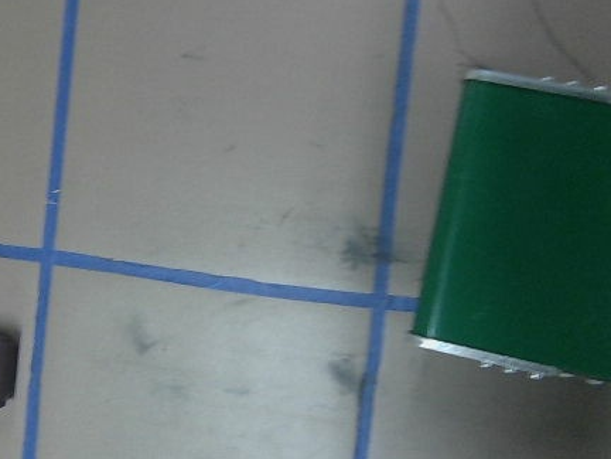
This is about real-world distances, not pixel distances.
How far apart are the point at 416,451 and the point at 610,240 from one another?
187mm

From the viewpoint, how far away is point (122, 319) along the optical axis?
0.464m

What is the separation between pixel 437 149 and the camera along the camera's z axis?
0.446m

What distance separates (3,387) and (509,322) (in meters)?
0.351

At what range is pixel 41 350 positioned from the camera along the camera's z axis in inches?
18.47

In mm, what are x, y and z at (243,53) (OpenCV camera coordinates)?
(-43, -122, 460)

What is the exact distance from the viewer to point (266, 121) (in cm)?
45.7

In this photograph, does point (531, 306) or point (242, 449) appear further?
point (242, 449)

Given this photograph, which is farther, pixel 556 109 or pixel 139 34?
pixel 139 34

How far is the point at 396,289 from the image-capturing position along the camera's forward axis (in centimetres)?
44.7

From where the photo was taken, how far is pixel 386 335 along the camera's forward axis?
1.466ft

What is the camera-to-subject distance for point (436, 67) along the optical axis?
44.8 cm

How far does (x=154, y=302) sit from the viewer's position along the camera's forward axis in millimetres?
462

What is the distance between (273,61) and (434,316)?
0.686ft

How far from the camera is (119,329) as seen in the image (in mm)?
464

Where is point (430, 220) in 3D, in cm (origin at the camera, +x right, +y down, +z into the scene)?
(8.4, -0.6, 44.6)

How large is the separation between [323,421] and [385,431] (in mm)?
43

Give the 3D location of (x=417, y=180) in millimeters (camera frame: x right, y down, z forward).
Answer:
(76, -33, 447)

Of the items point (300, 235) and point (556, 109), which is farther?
point (300, 235)

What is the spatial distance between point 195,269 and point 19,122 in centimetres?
17.0

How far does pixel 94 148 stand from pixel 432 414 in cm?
30.2
